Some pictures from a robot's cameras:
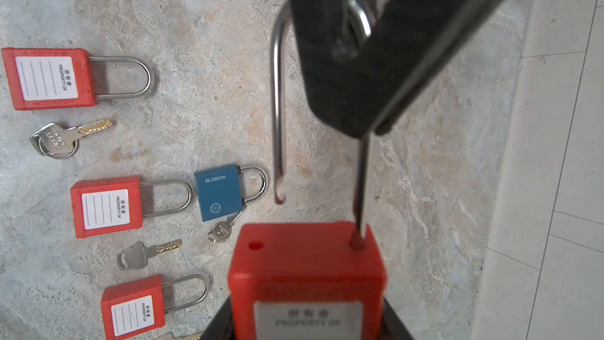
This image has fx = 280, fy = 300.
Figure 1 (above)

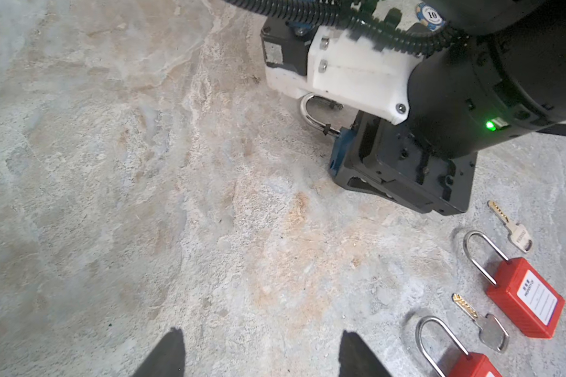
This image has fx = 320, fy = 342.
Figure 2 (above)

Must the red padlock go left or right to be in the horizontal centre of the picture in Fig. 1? right
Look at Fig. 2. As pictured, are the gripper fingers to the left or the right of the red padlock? left
